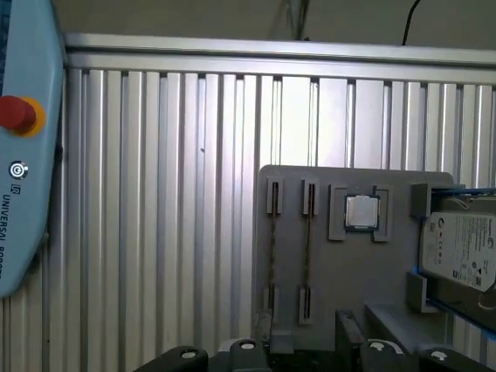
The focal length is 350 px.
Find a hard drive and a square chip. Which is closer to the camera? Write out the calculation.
Hard drive: pixel (476, 253), depth ≈ 26.9 cm
Square chip: pixel (360, 212), depth ≈ 34.9 cm
Comparison: 26.9 < 34.9
Closer to the camera: hard drive
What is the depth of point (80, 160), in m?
0.357
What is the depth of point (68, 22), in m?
0.362
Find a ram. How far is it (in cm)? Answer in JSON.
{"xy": [306, 253], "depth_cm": 36.0}
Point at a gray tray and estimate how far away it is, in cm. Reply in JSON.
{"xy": [349, 275], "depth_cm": 36.3}
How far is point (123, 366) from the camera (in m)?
0.364
